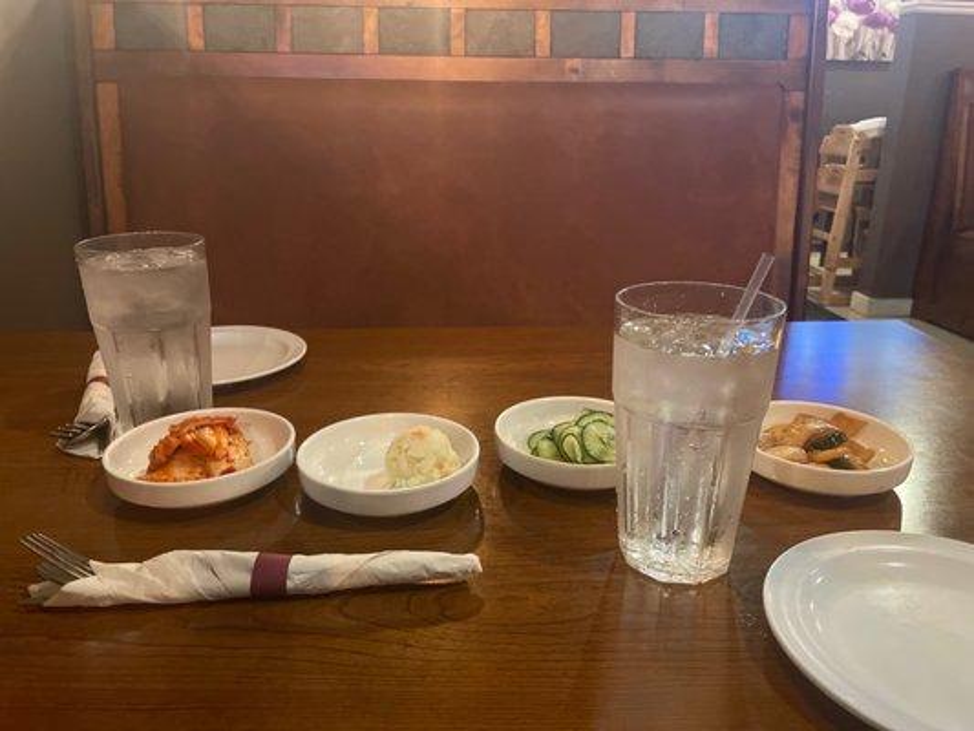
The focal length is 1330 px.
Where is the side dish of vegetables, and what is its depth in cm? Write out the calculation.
Location: (819, 441)
Opposite edges: (761, 435), (874, 450)
Apparent size = sqrt((874 - 761)^2 + (450 - 435)^2) = 114 px
True size ≈ 6.8 cm
Distance = focal length * true size / apparent size = 1330 * 6.8 / 114 = 79.3 cm
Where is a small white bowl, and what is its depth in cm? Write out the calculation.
Location: (203, 490)
Opposite edges: (106, 476), (293, 446)
Apparent size = sqrt((293 - 106)^2 + (476 - 446)^2) = 189 px
True size ≈ 10.7 cm
Distance = focal length * true size / apparent size = 1330 * 10.7 / 189 = 75.3 cm
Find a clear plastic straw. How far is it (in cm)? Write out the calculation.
Location: (748, 298)
Opposite edges: (720, 353), (770, 254)
Apparent size = sqrt((770 - 720)^2 + (353 - 254)^2) = 111 px
True size ≈ 5.8 cm
Distance = focal length * true size / apparent size = 1330 * 5.8 / 111 = 69.5 cm
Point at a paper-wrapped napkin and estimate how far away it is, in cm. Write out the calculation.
Location: (251, 576)
Opposite edges: (28, 591), (477, 561)
Apparent size = sqrt((477 - 28)^2 + (591 - 561)^2) = 450 px
True size ≈ 21.8 cm
Distance = focal length * true size / apparent size = 1330 * 21.8 / 450 = 64.4 cm
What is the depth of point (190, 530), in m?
0.706
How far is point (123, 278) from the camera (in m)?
0.817
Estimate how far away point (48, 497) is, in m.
0.742
